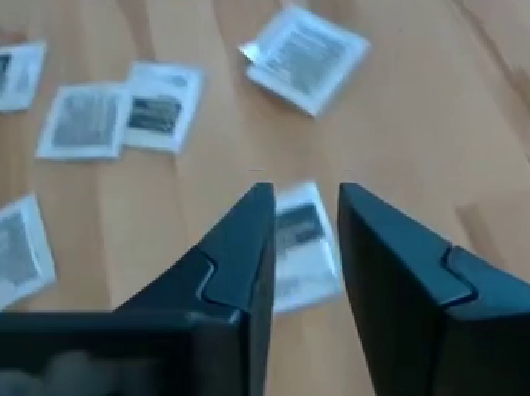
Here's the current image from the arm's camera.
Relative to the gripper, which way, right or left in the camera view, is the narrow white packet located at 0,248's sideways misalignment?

left

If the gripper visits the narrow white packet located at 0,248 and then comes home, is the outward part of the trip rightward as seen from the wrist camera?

no

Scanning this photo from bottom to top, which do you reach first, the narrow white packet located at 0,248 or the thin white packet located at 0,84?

the narrow white packet

